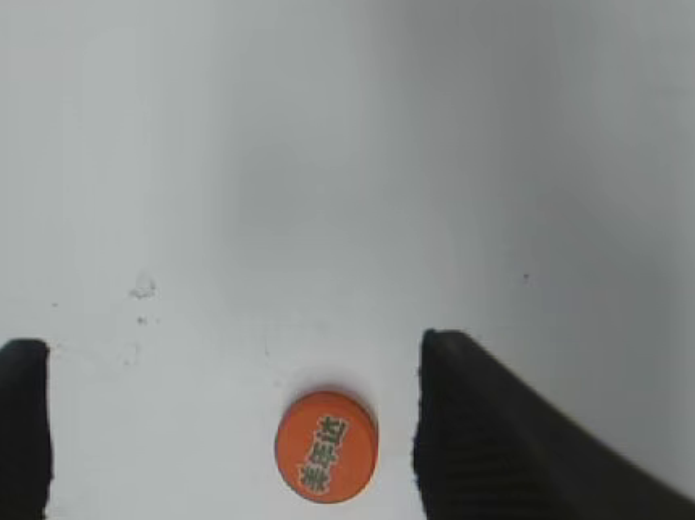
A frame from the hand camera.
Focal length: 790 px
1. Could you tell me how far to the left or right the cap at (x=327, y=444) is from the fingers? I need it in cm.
2.7 right
